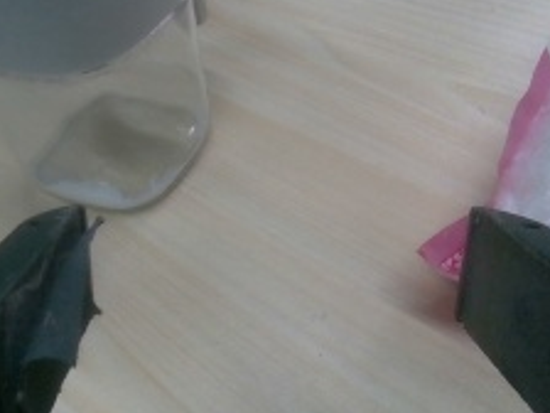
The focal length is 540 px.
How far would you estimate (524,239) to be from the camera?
8.6cm

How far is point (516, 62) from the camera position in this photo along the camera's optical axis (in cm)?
25.8

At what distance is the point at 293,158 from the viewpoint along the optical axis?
0.729 feet

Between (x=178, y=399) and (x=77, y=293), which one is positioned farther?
(x=178, y=399)

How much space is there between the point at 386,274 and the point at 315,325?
1.23 inches

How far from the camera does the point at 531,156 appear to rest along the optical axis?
168 mm

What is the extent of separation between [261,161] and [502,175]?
91 millimetres

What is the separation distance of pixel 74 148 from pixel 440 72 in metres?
0.172

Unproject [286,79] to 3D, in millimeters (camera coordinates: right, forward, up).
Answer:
(5, 257, 61)

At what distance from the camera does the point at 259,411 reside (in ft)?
0.508

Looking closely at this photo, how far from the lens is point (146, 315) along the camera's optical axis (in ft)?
0.578

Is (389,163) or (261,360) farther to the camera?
(389,163)

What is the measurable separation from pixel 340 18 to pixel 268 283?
171 mm

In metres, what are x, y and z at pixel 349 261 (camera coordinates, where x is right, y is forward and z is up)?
(0.025, 0.188, -0.019)

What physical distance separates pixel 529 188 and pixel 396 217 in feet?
0.157

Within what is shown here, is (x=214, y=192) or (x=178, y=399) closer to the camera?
(x=178, y=399)

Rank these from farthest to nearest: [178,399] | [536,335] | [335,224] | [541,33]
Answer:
[541,33]
[335,224]
[178,399]
[536,335]

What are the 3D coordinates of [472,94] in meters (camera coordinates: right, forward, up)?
(0.086, 0.244, 0.049)

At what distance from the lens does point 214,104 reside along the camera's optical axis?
0.815ft

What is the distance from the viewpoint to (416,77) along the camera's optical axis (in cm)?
25.3

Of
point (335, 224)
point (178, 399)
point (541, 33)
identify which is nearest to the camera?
point (178, 399)

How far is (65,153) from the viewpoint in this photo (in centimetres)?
23.1
